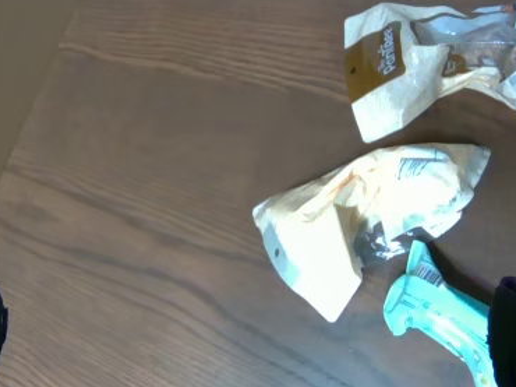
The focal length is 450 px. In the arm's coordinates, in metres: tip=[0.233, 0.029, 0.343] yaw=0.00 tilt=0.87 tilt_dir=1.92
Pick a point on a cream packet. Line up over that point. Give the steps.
Cream packet: pixel (513, 50)
Going straight down, the gripper lands at: (363, 310)
Offset right in the picture ≈ 0.146 m
Offset up in the picture ≈ 0.205 m
Picture right, in the arm's axes = (cos(yaw), sin(yaw)) = (cos(0.00), sin(0.00)) = (1.000, 0.000)
Picture up, in the arm's axes = (-sin(yaw), cos(yaw)) = (0.000, 1.000)
Move = offset right · picture right + offset up · picture up = 0.146 · (1.000, 0.000) + 0.205 · (0.000, 1.000) = (0.146, 0.205) m
Goal = tip + move = (0.233, 0.029) + (0.146, 0.205) = (0.379, 0.234) m
Distance to move = √(0.146² + 0.205²) = 0.252 m
Lined up to begin with (within 0.02 m)? 0.252 ≥ 0.02, so no
